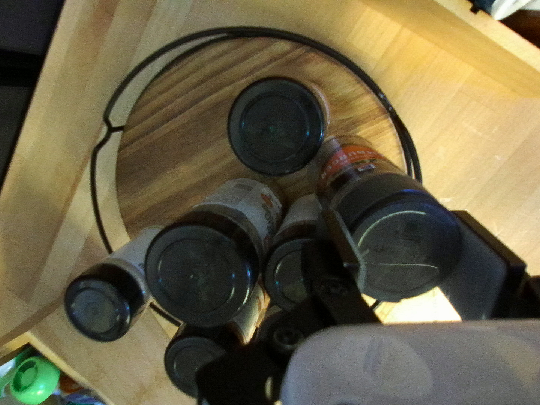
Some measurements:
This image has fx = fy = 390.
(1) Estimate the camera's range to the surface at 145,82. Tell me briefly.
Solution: Looks like 31.2 centimetres.
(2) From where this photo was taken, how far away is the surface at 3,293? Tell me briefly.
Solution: Maybe 40.8 centimetres.
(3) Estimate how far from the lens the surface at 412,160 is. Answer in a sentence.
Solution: That's 28.1 centimetres.
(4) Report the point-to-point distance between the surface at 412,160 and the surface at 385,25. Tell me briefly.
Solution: Looks like 9.6 centimetres.
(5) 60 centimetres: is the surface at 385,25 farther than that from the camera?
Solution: no
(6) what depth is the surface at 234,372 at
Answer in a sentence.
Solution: Its depth is about 9.6 centimetres.
